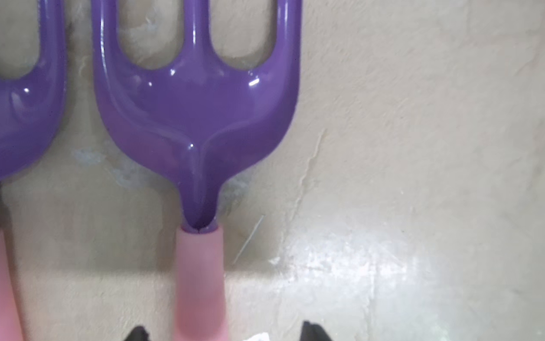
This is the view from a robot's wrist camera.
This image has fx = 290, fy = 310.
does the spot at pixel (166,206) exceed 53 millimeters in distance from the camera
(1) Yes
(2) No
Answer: 1
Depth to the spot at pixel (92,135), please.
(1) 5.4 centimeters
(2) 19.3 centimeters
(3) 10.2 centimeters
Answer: 3
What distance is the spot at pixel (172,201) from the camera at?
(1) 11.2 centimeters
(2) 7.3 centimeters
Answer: 1
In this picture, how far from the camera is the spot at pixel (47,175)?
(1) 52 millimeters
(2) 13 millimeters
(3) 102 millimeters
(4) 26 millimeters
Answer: 3
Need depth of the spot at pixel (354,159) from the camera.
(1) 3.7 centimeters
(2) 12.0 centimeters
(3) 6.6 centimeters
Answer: 2
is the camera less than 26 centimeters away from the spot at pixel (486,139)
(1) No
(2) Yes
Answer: 2
